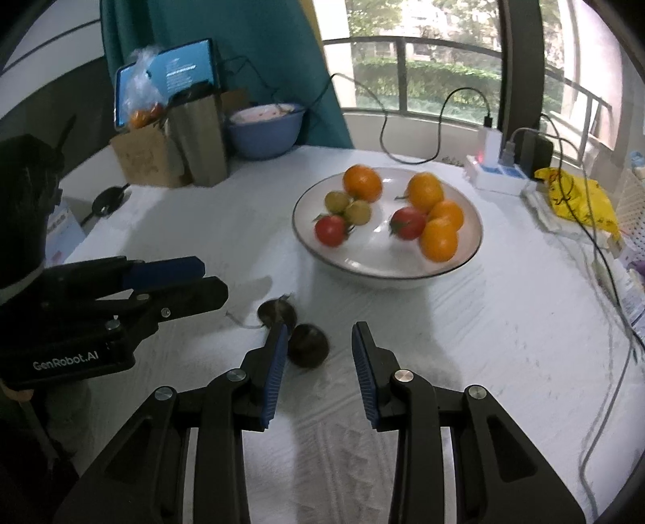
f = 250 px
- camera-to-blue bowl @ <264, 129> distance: 34.7 centimeters
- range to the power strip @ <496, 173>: 26.4 centimeters
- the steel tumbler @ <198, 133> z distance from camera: 29.5 centimeters
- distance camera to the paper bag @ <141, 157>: 35.8 centimeters
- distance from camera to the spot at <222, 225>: 27.8 centimeters
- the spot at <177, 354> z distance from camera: 16.3 centimeters
